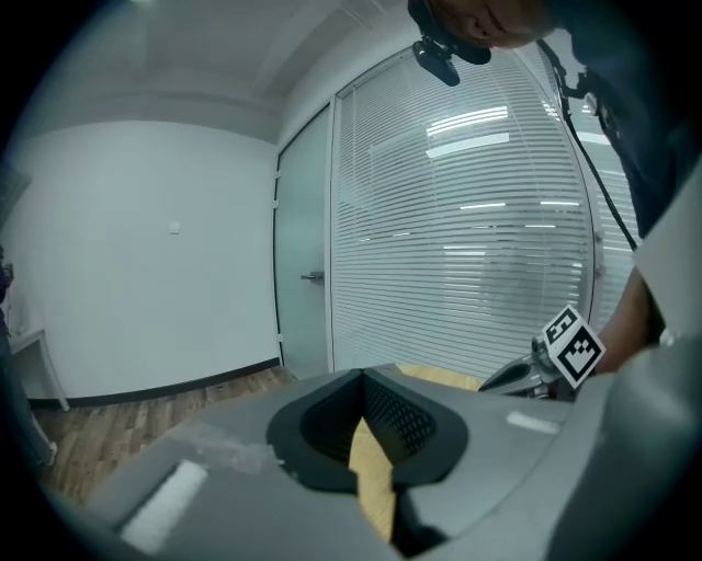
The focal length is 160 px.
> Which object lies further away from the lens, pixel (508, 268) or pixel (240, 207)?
Pixel (240, 207).
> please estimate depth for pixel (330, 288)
0.92 meters.
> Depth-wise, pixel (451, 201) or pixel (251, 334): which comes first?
Pixel (451, 201).
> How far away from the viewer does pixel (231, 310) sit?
1.30 meters.
